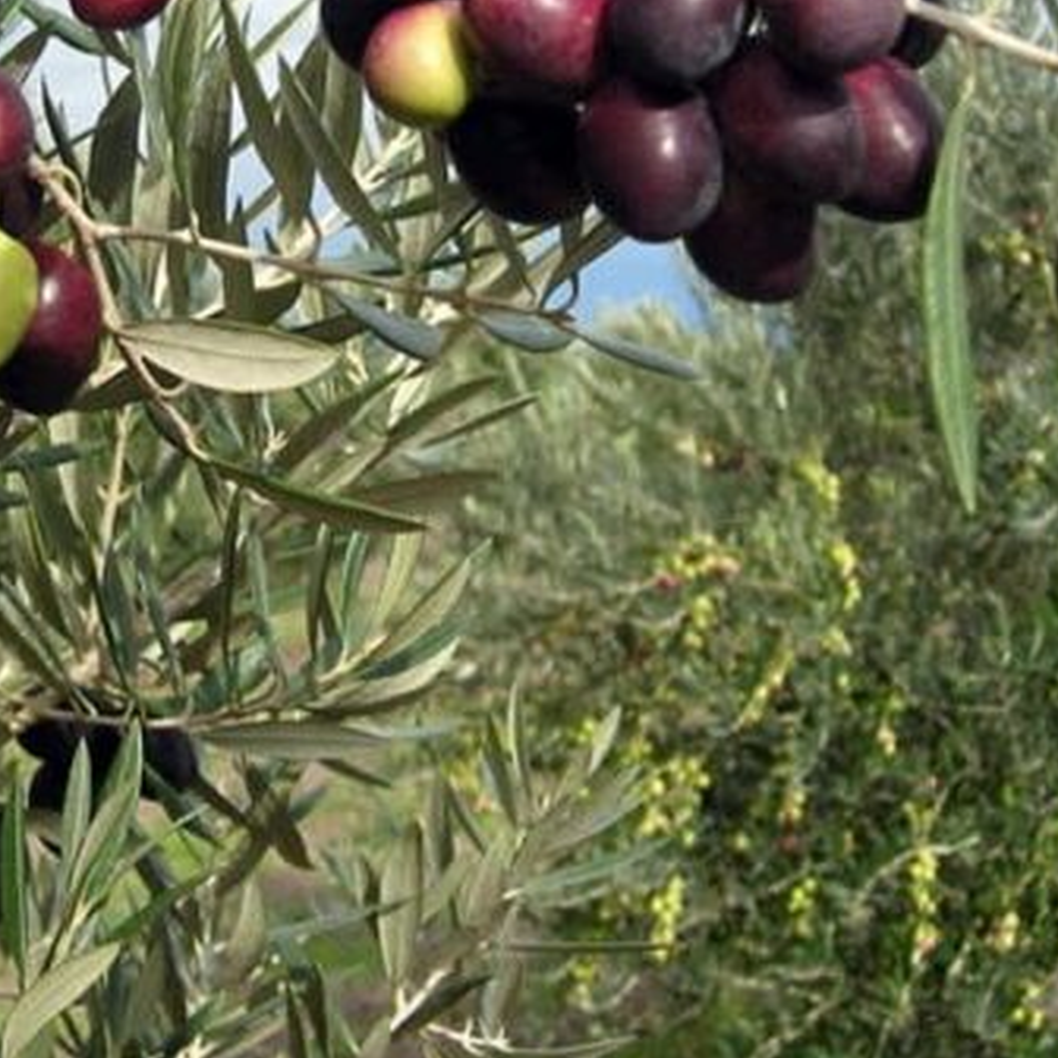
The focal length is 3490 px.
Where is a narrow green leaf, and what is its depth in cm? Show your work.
Pixel: (949, 310)
Opposite edges: (952, 105), (968, 508)
Size in the image = sqrt((968 - 952)^2 + (508 - 105)^2) = 403 px
True size ≈ 5.3 cm
Distance from the camera = focal length * true size / size in the image = 3490 * 5.3 / 403 = 45.9 cm
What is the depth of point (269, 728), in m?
0.681
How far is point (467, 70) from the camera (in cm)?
50.6
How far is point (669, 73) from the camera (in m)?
0.480
